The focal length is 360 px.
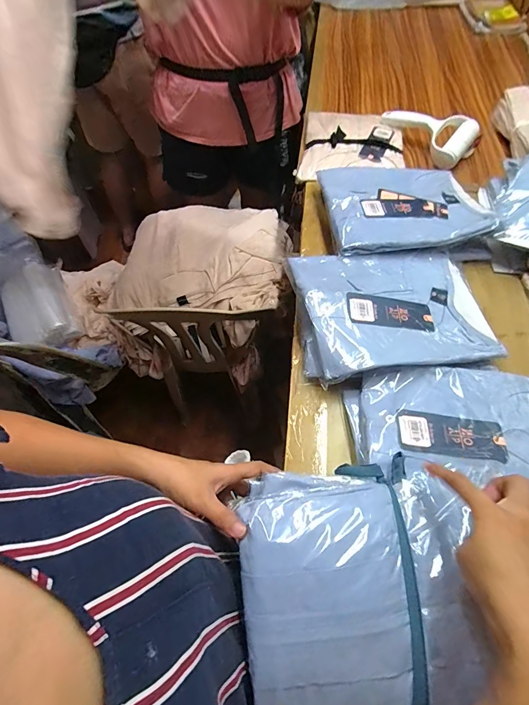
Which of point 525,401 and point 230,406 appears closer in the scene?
point 525,401

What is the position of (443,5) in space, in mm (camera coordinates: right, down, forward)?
(574, -1111, 1145)

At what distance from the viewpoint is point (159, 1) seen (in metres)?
0.320

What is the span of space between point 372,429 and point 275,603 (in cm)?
20.5

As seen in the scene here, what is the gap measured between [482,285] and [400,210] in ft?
0.585

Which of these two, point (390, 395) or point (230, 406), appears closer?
point (390, 395)

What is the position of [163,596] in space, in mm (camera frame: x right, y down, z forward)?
(-56, 134, 197)

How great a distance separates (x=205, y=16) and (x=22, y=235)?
0.861m

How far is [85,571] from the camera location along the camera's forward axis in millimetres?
177

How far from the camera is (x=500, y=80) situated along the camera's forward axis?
0.964 meters

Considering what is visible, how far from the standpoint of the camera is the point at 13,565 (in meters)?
0.159

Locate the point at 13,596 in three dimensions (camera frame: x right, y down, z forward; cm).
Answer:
(-10.8, 10.5, 15.4)

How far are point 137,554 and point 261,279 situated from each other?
0.712 metres

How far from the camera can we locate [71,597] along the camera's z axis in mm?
168

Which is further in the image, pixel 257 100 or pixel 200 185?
pixel 200 185

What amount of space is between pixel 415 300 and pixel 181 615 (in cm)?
46.1

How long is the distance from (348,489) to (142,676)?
22.0cm

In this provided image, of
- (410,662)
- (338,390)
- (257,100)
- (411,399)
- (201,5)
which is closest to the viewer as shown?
(410,662)

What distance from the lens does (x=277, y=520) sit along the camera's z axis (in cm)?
31.2

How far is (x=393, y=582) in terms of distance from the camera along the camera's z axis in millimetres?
295

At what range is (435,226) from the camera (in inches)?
22.42

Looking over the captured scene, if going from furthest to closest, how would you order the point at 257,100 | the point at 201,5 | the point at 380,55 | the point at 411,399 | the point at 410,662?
1. the point at 380,55
2. the point at 257,100
3. the point at 201,5
4. the point at 411,399
5. the point at 410,662

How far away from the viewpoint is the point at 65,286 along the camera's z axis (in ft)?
3.609
